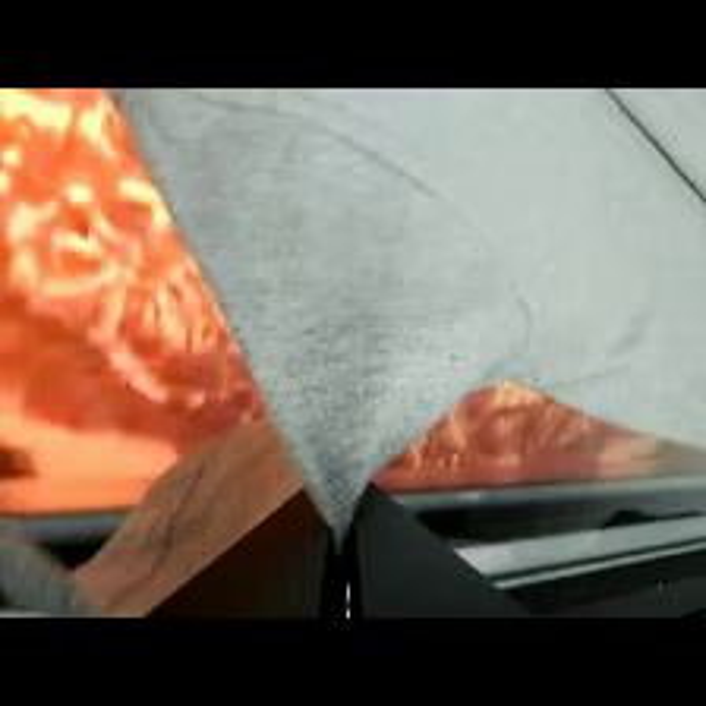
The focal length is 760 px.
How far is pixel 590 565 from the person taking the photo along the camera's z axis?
23.37 inches

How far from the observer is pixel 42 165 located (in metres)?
0.27

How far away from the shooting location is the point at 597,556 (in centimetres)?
59.9

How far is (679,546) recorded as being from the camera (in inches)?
26.82
